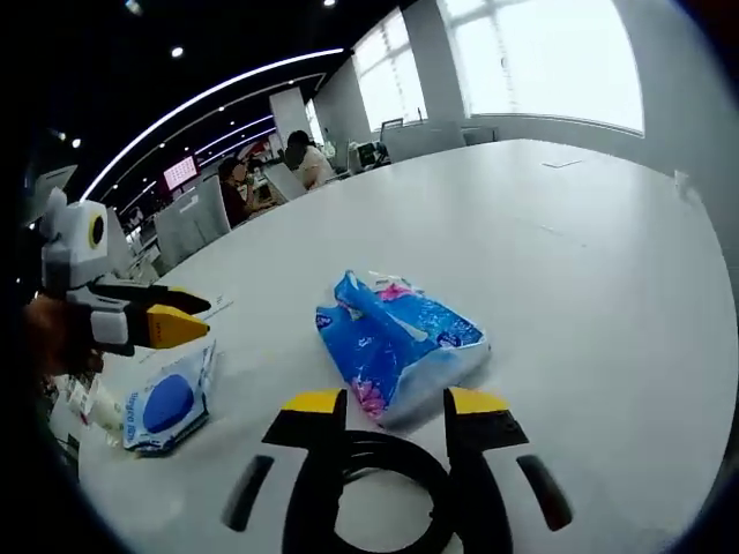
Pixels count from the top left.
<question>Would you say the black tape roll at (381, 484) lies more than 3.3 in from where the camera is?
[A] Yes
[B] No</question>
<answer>[A]</answer>
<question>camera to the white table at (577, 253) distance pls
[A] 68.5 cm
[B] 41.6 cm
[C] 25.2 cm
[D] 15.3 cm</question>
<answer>[C]</answer>
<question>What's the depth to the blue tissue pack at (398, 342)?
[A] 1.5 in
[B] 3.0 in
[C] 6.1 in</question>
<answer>[C]</answer>
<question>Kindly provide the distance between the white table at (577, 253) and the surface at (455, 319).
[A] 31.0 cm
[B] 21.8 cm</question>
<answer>[B]</answer>
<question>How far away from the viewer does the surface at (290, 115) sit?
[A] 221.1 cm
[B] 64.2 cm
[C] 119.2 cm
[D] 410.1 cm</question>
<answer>[D]</answer>
